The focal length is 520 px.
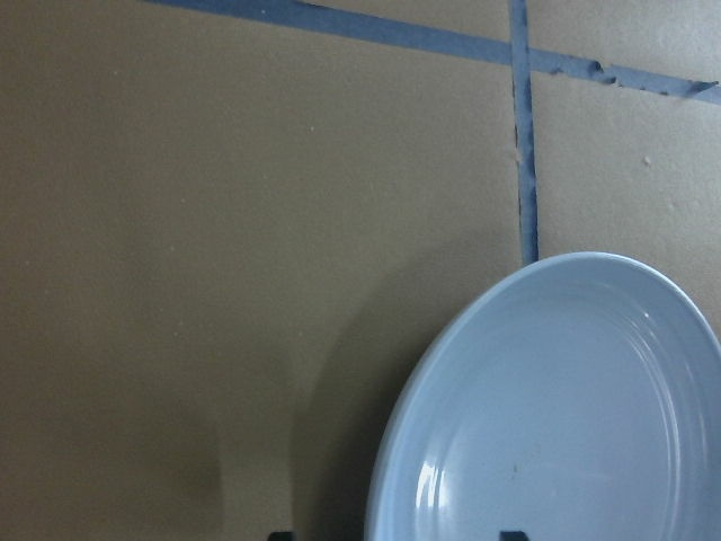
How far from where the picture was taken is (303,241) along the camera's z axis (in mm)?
182

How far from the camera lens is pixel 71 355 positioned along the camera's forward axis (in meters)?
0.150

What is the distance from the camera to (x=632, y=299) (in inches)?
9.05

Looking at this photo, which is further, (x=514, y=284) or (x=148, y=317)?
(x=514, y=284)

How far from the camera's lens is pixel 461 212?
21.1 cm

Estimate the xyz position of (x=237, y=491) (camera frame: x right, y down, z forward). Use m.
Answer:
(-0.040, 0.070, 0.169)

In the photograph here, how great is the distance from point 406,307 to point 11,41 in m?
0.149

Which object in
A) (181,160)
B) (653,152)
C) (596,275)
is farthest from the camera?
(653,152)

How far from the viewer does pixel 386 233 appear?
196mm

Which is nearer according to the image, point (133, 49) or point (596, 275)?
point (133, 49)

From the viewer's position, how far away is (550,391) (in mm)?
223

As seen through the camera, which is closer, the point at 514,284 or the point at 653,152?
the point at 514,284

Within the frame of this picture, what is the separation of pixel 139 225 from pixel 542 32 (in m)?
0.190

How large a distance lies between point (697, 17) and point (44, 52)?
0.314 metres

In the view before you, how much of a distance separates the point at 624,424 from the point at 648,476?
1.17 inches

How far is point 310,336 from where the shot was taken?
0.182 meters

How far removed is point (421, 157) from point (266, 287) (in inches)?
3.15

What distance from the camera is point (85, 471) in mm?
150

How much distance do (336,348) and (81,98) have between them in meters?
0.112

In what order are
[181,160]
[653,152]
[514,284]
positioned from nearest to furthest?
[181,160]
[514,284]
[653,152]

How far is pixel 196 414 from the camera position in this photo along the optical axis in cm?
16.4

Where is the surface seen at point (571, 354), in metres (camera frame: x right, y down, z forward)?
(0.092, 0.035, 0.229)

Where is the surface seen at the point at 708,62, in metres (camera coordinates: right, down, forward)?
(0.191, -0.116, 0.286)
